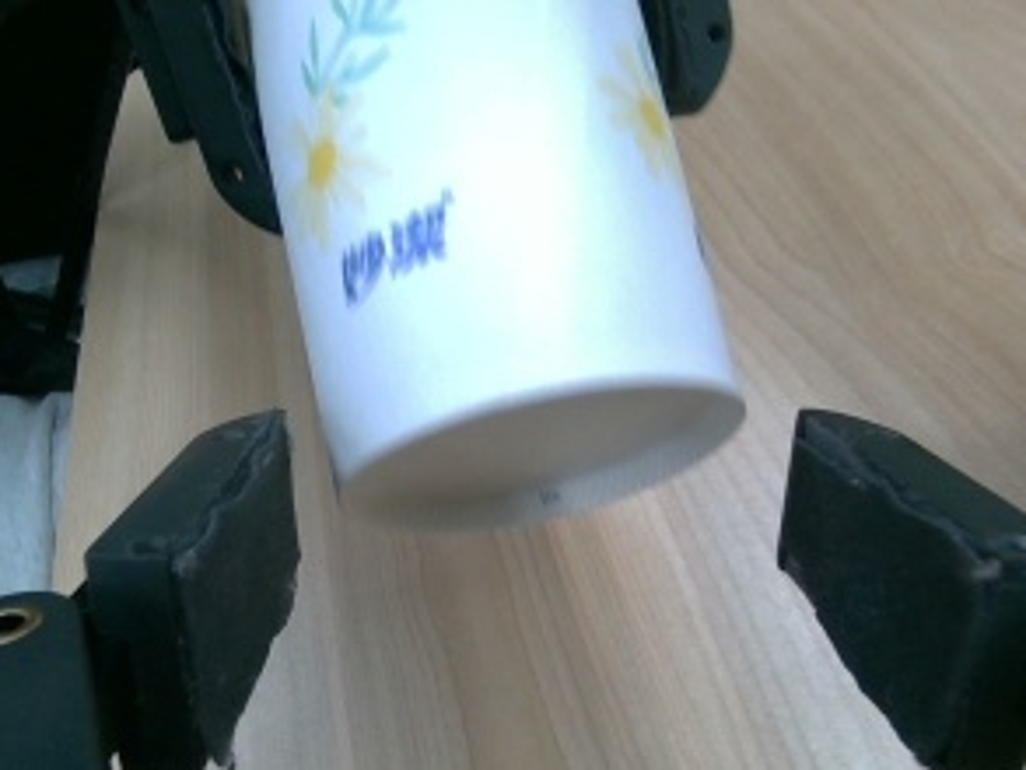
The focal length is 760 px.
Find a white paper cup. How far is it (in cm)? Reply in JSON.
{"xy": [520, 341], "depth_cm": 8.3}
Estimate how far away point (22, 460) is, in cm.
31.2
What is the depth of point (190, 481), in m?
0.080
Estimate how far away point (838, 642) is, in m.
0.088
